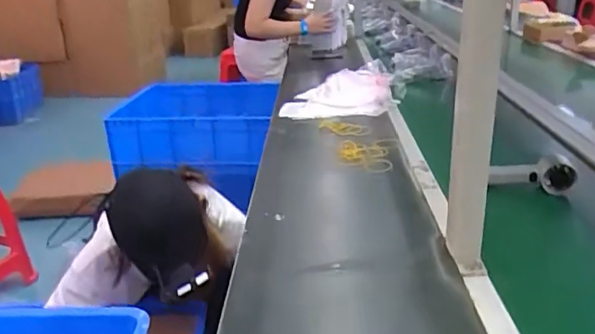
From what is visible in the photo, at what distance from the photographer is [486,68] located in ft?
2.219

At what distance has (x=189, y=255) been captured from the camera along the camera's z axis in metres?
0.999

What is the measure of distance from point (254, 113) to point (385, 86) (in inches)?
16.83

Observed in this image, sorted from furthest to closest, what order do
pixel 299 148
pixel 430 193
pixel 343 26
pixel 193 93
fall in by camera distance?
1. pixel 343 26
2. pixel 193 93
3. pixel 299 148
4. pixel 430 193

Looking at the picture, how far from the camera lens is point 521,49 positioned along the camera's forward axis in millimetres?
2557

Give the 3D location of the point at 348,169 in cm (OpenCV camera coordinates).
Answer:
(10.9, 0.4, 114.9)

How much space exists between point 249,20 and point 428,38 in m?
0.773

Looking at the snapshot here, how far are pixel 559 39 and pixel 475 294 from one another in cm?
190.7

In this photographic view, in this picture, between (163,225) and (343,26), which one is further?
(343,26)

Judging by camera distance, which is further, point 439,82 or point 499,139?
point 439,82

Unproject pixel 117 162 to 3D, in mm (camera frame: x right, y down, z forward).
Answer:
(-603, -15, 1814)

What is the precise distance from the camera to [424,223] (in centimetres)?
81.9

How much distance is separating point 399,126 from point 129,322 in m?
0.694

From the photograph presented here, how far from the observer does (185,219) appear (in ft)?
3.527

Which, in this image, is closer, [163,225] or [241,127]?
[163,225]

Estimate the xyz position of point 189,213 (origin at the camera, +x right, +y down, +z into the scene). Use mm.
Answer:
(-217, 93, 1085)

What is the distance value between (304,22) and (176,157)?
0.798 m

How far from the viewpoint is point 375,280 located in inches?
26.80

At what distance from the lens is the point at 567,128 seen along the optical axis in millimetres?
1360

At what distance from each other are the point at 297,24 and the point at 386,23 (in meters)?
0.638

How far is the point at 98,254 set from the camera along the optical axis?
112.6 centimetres

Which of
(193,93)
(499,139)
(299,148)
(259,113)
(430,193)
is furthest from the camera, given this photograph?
(193,93)

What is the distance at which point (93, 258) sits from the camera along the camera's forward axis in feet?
3.790
